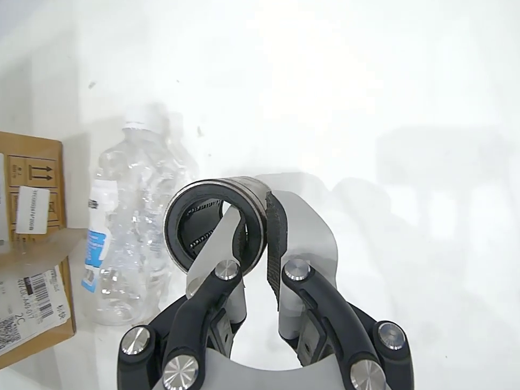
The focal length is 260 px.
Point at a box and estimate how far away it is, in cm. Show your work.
Pixel: (4, 172)
Endpoints: (19, 135), (19, 360)
Apparent size = 360 - 135 = 225 px
Real size ~ 23.0 cm
Depth = focal length * real size / apparent size = 260 * 23.0 / 225 = 26.6 cm
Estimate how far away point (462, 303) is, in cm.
16.2
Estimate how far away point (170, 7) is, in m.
0.23
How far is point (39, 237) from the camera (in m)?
0.28
